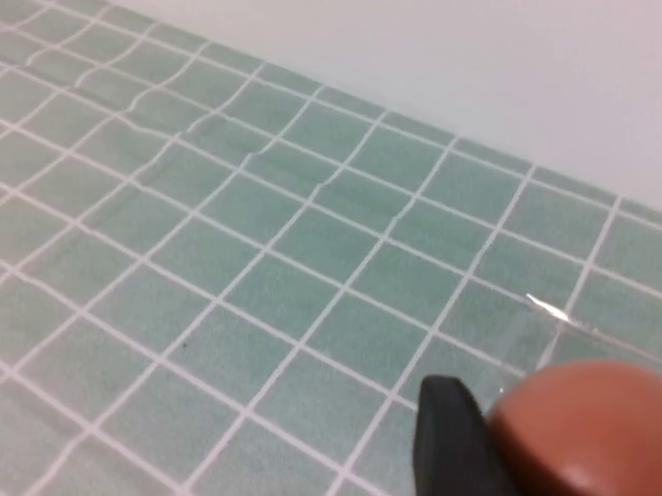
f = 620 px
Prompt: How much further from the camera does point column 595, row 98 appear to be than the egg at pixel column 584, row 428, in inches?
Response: 8.0 in

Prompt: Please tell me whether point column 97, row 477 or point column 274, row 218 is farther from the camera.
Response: point column 274, row 218

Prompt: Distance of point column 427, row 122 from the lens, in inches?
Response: 15.4 in

